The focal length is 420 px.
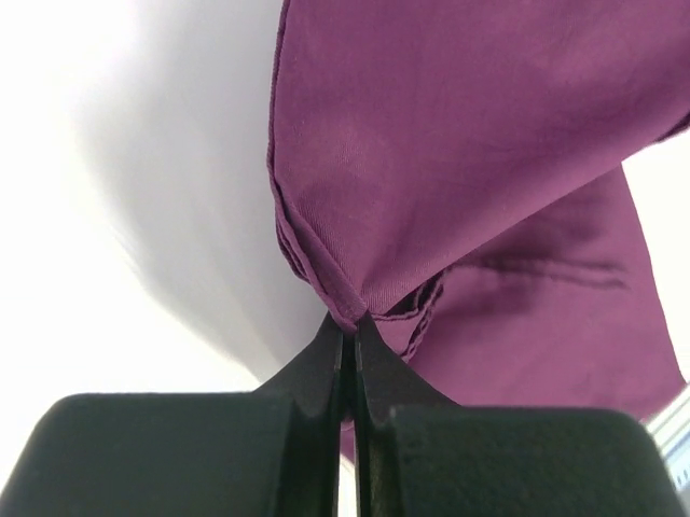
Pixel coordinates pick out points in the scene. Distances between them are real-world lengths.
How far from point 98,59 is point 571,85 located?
239 mm

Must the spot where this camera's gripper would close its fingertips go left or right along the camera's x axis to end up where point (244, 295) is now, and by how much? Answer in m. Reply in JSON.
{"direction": "left", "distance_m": 0.068}

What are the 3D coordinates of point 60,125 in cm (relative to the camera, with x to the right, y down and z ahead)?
(-15.1, -7.0, 21.5)

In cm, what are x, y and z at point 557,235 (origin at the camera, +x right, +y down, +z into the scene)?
(14.9, -1.9, 30.2)

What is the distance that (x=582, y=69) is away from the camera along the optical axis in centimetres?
20.2

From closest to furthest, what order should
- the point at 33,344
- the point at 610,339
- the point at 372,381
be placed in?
the point at 372,381 < the point at 33,344 < the point at 610,339

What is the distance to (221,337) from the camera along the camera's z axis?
0.268 m

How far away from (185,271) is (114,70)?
0.376 ft

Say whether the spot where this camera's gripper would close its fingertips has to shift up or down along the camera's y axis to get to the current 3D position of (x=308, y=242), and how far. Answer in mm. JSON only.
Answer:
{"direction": "up", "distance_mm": 26}

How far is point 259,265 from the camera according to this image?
267mm

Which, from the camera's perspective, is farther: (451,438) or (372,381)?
(372,381)

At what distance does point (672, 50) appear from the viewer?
0.681 feet

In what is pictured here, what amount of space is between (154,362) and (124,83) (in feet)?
0.527

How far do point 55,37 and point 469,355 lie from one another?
293 millimetres

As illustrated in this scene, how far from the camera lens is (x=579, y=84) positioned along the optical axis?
0.203 meters

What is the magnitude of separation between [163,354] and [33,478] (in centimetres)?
25.0

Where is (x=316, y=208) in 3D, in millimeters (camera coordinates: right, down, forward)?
(-11, -17, 135)

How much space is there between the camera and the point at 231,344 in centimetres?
27.1

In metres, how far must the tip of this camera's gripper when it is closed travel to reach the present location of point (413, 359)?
0.129

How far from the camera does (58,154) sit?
0.217 meters

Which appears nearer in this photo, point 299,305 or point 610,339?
point 299,305

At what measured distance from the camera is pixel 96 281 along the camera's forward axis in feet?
0.773

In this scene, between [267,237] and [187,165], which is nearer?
[187,165]

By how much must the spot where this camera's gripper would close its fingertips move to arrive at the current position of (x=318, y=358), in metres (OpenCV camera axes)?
(-0.007, 0.002, -0.050)

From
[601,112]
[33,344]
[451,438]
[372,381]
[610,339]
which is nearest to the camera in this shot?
[451,438]

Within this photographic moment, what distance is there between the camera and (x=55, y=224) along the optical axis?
0.223m

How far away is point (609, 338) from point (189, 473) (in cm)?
36.7
